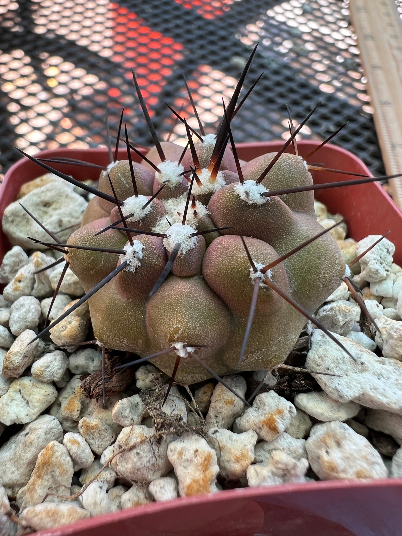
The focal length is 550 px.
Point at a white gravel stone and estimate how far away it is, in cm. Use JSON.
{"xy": [342, 453], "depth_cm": 9.8}
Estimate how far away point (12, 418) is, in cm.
11.0
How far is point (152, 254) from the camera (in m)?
0.095
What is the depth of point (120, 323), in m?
0.101
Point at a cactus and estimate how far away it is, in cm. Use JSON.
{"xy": [204, 253], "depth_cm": 9.9}
